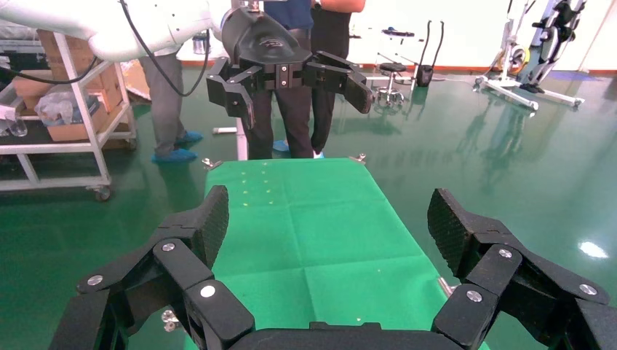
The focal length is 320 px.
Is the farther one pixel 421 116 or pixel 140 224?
pixel 421 116

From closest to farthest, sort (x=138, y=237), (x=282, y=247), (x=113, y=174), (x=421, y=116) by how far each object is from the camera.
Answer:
1. (x=282, y=247)
2. (x=138, y=237)
3. (x=113, y=174)
4. (x=421, y=116)

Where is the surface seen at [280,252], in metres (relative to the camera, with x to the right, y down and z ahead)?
(-0.077, 0.190, 0.817)

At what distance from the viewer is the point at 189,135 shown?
91.37 inches

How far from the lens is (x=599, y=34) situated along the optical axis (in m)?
4.15

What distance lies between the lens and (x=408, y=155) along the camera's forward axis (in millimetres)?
2419

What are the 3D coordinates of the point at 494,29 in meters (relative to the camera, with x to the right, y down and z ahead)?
(2.282, -1.847, 3.902)

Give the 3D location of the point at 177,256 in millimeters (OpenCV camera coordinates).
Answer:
(-40, 23, 95)

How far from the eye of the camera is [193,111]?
2.83m

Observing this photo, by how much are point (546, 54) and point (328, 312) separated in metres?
3.91

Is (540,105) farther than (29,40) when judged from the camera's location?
Yes

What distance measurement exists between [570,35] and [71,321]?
422.9 cm

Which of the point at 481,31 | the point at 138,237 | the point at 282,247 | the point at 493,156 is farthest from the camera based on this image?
the point at 481,31

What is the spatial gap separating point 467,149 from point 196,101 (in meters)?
2.46

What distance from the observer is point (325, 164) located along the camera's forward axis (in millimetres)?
1189

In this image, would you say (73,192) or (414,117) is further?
(414,117)

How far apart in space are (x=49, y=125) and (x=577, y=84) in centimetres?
542.9

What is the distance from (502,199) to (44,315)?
2.39 meters

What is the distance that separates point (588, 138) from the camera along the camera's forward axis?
2.79m

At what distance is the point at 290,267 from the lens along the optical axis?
779mm

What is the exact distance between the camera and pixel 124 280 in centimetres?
8.9

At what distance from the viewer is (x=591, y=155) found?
8.313 feet

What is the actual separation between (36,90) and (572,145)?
3.79 metres
